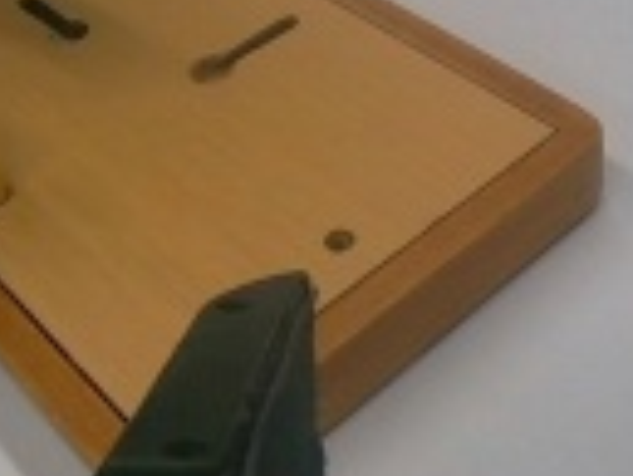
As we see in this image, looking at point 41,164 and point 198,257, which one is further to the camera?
point 41,164

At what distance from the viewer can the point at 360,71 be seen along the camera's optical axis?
246mm

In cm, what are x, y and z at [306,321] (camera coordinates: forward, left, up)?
(9.7, 0.1, -0.8)

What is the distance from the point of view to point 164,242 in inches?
8.73

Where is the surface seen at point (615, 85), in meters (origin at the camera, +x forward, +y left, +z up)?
(0.260, -0.075, 0.038)

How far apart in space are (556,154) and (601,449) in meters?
0.060

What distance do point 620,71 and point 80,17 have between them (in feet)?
0.451

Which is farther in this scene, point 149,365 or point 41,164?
point 41,164

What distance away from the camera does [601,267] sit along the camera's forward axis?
0.222 meters

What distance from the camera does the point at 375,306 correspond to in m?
0.198

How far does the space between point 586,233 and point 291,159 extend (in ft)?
0.216

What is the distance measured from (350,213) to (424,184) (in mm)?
16

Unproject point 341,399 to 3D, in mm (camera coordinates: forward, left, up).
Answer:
(202, -5, -31)

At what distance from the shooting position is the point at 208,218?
0.734 ft

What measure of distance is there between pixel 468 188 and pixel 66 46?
0.116m

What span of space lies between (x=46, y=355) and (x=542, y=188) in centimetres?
10.1

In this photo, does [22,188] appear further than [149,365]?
Yes

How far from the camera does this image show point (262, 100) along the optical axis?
24.6 cm

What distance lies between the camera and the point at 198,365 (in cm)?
8.6

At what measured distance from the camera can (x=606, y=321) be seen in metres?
0.212

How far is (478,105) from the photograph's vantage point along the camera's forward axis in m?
0.229
